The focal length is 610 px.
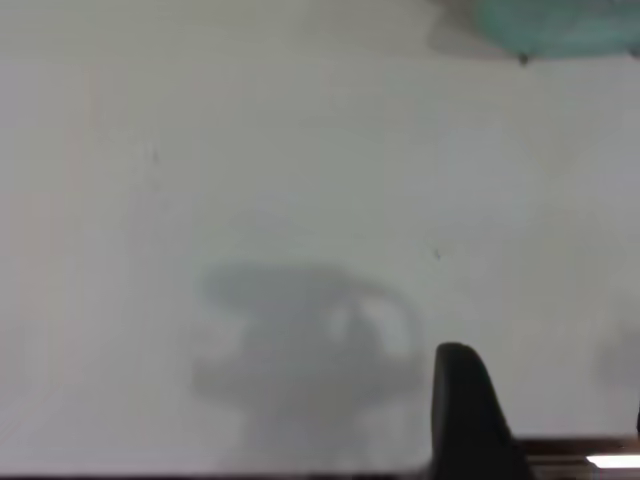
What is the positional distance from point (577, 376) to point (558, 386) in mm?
15

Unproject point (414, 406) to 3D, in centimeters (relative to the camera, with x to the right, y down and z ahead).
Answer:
(6.3, 11.4, 44.0)

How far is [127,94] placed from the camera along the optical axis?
1.487ft

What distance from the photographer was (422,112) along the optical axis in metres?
0.45

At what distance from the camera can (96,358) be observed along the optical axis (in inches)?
17.47

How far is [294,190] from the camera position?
44.9 centimetres

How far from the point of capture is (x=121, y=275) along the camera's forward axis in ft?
1.47

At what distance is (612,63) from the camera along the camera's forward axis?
45.2cm

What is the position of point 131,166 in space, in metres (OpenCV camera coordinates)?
(-0.143, -0.059, 0.451)

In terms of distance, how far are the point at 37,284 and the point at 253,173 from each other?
0.17m

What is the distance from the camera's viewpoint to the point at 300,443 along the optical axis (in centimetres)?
44.0

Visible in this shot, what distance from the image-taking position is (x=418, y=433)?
0.44m

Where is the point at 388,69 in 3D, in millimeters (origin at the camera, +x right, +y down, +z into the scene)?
(45, -131, 452)

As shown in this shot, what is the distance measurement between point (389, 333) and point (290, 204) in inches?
4.67

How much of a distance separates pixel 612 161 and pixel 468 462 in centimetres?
41.8

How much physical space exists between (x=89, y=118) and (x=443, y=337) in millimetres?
304

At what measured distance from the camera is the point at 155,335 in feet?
1.46

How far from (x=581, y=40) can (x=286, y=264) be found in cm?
26.3
